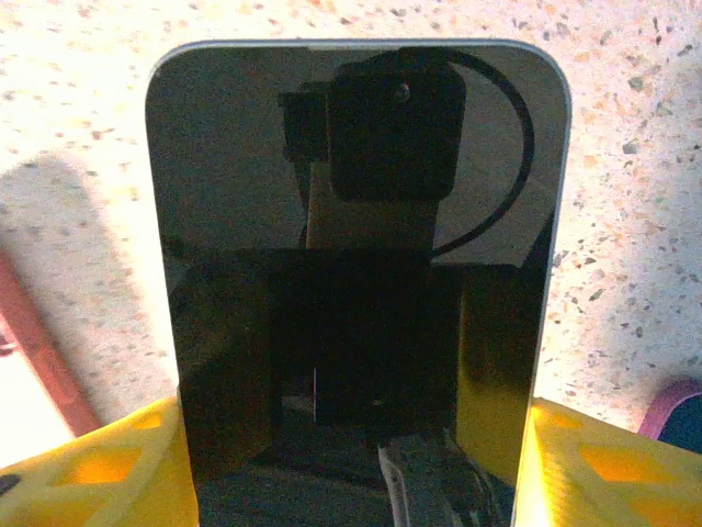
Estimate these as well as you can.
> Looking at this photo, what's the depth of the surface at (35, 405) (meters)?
0.148m
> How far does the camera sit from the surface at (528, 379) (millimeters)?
82mm
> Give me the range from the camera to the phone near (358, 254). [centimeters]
7.6cm
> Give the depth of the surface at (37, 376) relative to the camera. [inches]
5.2in
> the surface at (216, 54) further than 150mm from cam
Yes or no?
no
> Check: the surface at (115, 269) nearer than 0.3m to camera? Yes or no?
yes
